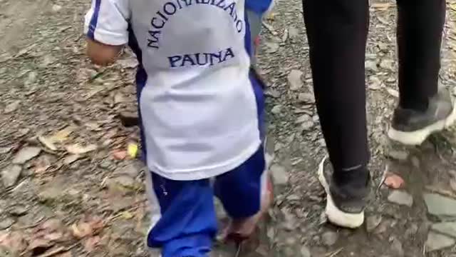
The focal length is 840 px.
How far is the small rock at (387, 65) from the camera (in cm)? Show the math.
Edge pixels: (378, 64), (391, 64)
Real span: about 5.1 cm
Span in the image = 391 - 378 = 13 px
Distance = focal length * real span / span in the image = 840 * 5.1 / 13 = 329.5 cm
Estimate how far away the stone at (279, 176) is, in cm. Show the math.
Edge pixels: (279, 164), (279, 185)
Real span: about 6.7 cm
Span in the image = 185 - 164 = 21 px
Distance = focal length * real span / span in the image = 840 * 6.7 / 21 = 268.0 cm
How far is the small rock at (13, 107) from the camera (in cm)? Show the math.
Edge pixels: (3, 110), (20, 103)
Real span: about 6.7 cm
Span in the image = sqrt((20 - 3)^2 + (110 - 103)^2) = 18 px
Distance = focal length * real span / span in the image = 840 * 6.7 / 18 = 312.7 cm
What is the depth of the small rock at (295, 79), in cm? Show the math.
Edge pixels: (295, 69), (295, 90)
Real span: about 8.2 cm
Span in the image = 90 - 69 = 21 px
Distance = focal length * real span / span in the image = 840 * 8.2 / 21 = 328.0 cm
